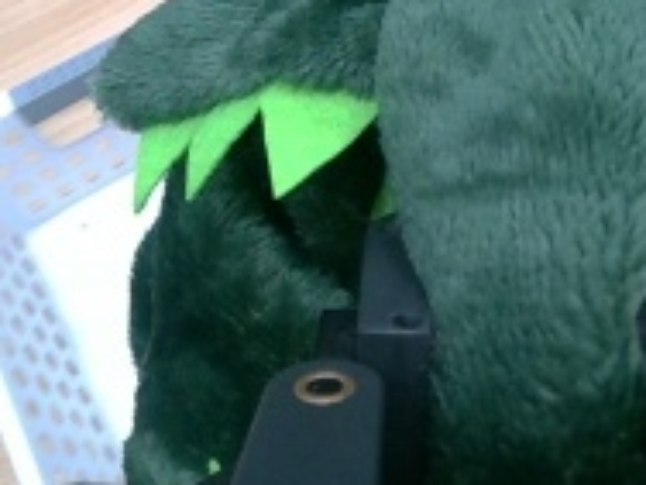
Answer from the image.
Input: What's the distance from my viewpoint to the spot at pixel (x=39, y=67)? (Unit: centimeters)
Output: About 42.2 cm
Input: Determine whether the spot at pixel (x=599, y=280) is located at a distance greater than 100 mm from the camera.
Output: No
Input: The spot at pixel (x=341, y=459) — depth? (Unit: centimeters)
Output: About 6.1 cm
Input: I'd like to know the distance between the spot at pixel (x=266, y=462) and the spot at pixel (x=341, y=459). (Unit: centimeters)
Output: About 0.6 cm
